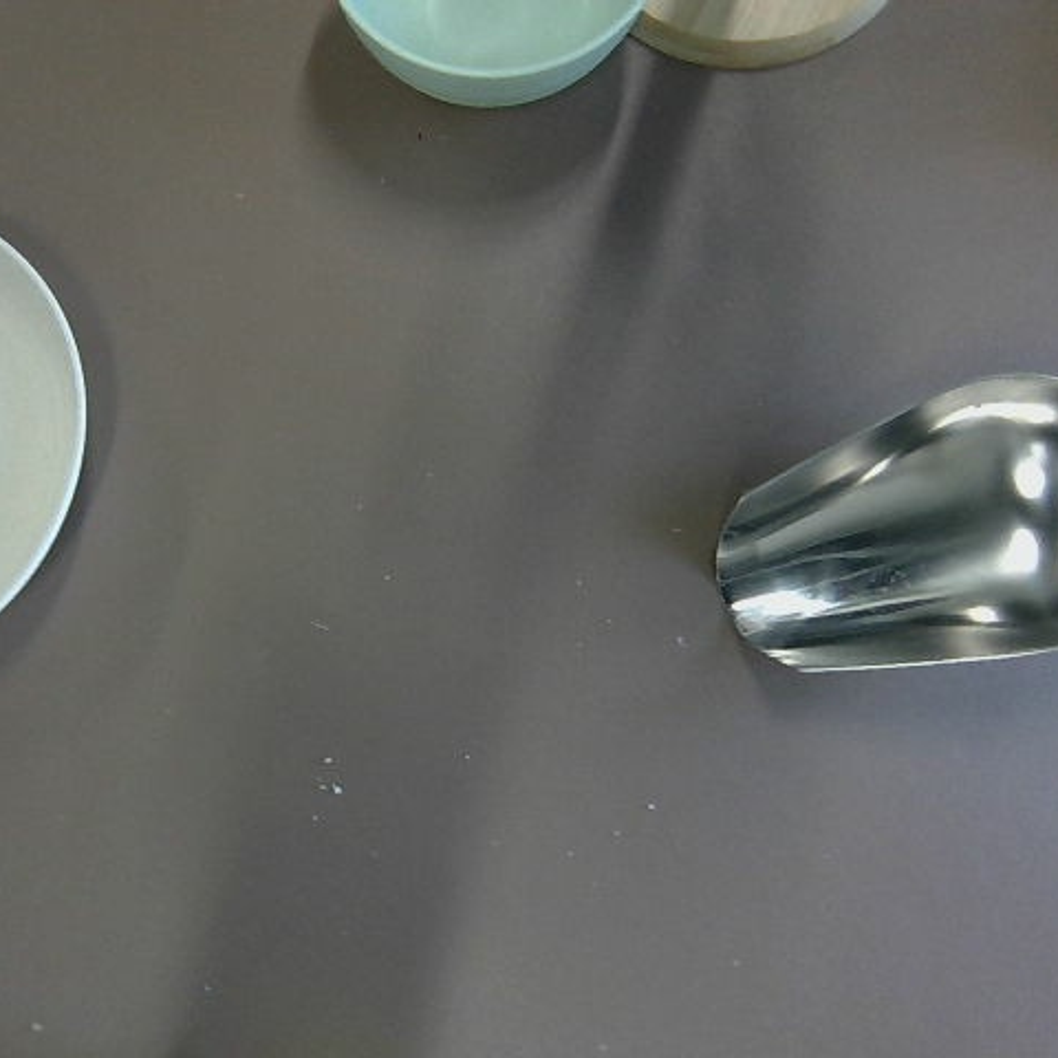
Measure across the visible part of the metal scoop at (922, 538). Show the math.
Real size ~ 9.1 cm
Edges: (911, 408), (934, 661)
Size in the image = sqrt((934 - 911)**2 + (661 - 408)**2) = 254 px
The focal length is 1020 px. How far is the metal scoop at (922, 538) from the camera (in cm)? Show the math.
Depth = focal length * real size / size in the image = 1020 * 9.1 / 254 = 36.5 cm
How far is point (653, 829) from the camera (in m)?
0.380
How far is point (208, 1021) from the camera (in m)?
0.379
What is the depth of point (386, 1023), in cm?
37.5
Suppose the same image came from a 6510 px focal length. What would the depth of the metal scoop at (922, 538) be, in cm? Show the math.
Depth = focal length * real size / size in the image = 6510 * 9.1 / 254 = 233.2 cm
